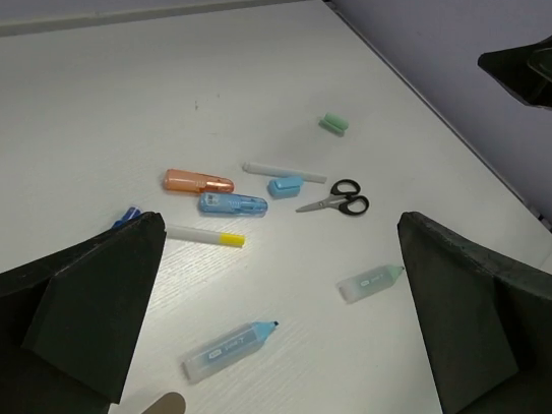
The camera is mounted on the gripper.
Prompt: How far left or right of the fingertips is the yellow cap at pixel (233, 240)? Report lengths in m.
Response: 0.066 to the left

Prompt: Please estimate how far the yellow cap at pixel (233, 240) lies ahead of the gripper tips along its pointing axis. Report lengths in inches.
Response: 6.0

